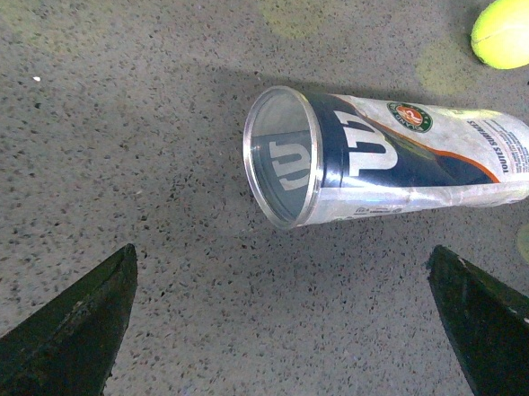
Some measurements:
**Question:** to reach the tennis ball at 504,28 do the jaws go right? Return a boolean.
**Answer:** True

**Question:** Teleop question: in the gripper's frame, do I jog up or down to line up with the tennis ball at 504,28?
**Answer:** Up.

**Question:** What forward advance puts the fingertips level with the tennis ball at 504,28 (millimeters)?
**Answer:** 273mm.

